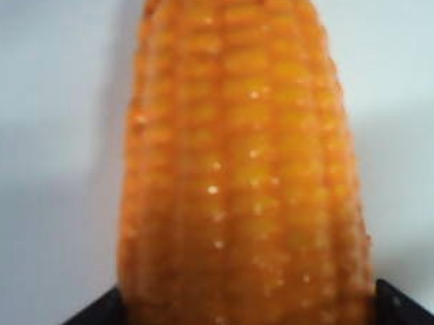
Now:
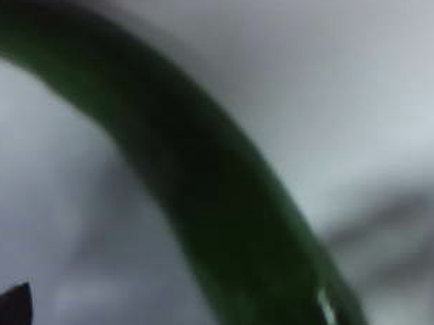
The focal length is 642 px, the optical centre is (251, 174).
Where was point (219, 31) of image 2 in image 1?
out of view
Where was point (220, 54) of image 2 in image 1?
out of view
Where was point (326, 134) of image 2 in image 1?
out of view
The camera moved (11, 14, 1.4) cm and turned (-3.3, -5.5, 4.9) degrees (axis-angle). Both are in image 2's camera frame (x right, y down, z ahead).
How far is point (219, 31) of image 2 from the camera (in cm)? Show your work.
Match in image 1: out of view, so can't triangulate
Estimated depth ~ 15.2 cm
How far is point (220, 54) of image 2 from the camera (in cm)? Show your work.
Match in image 1: out of view, so can't triangulate
Estimated depth ~ 15.2 cm
